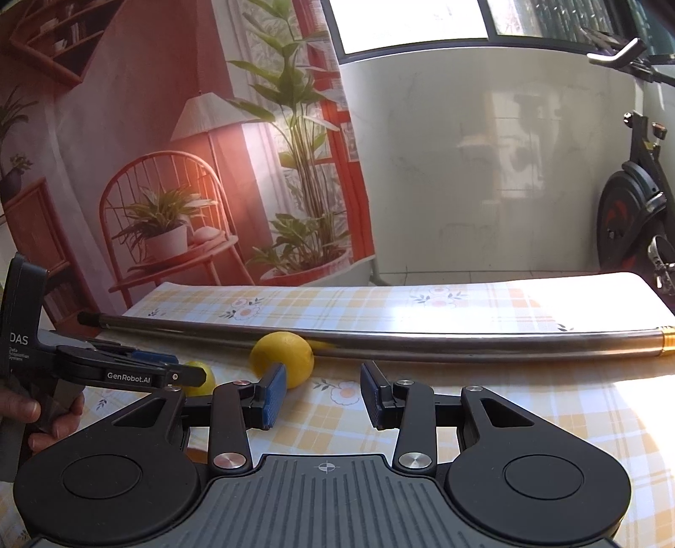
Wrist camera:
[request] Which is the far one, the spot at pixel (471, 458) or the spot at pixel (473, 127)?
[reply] The spot at pixel (473, 127)
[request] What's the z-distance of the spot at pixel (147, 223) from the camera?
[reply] Approx. 32.8 in
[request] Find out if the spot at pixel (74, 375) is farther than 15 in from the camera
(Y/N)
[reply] N
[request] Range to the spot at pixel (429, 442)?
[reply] Approx. 2.6 in
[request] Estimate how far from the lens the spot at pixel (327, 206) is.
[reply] Approx. 42.4 in
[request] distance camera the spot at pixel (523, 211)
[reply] Approx. 44.1 in
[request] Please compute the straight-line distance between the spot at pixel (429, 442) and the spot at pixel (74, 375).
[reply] Approx. 8.4 in
